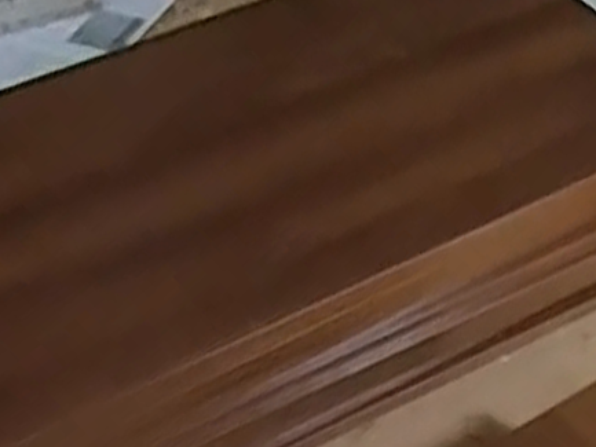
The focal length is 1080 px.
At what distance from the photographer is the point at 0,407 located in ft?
2.122

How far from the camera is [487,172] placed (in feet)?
2.414

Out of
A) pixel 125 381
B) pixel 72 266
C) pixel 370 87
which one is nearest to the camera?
pixel 125 381

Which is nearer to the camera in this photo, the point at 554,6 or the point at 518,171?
the point at 518,171

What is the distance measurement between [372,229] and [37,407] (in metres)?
0.233

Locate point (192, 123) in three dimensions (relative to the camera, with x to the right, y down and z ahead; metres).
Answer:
(-0.074, -0.071, 0.810)

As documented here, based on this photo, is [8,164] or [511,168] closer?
[511,168]

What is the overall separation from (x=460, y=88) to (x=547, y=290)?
6.27 inches

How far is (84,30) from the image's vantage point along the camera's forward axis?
4.016 feet

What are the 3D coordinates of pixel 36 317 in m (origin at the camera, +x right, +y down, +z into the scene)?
(-0.162, 0.060, 0.697)

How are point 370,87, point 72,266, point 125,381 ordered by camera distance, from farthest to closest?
point 370,87 → point 72,266 → point 125,381

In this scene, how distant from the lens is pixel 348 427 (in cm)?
78.5

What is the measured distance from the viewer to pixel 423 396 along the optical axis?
2.636 ft

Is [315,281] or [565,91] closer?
[315,281]

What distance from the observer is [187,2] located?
1.208 meters

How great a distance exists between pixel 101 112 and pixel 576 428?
1.432 feet

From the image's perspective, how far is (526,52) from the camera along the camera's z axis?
32.16 inches

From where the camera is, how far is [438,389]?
805mm

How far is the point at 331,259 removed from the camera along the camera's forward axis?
2.265 ft

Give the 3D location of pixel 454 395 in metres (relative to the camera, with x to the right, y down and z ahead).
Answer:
(0.119, 0.130, 0.808)

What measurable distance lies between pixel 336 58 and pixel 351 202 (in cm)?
15.8

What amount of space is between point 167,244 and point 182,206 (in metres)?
0.033

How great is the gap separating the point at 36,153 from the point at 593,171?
399 mm
